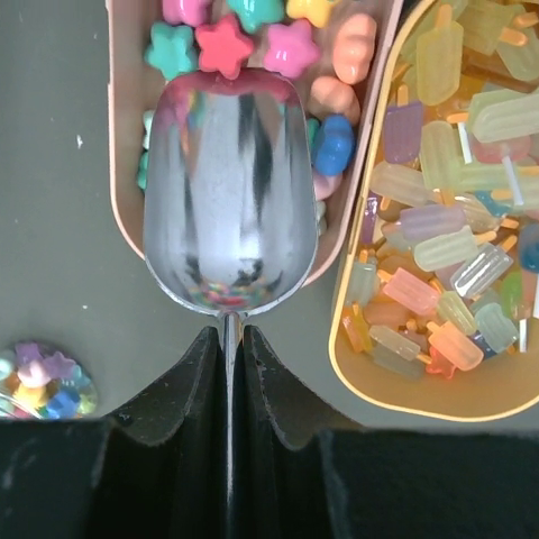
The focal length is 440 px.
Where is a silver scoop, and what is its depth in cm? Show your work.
Location: (227, 213)
Edge pixels: (144, 247), (316, 247)
Size in pixels = 316 - 144 = 172 px
Real size ≈ 4.5 cm
Depth = focal length * real size / size in pixels = 440 * 4.5 / 172 = 11.5 cm
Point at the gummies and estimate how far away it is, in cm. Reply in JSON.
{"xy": [468, 202], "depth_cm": 18.9}
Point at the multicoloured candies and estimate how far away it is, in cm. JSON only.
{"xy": [221, 45], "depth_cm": 17.5}
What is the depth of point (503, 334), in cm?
21.5
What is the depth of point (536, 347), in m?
0.203
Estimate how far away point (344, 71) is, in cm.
16.8
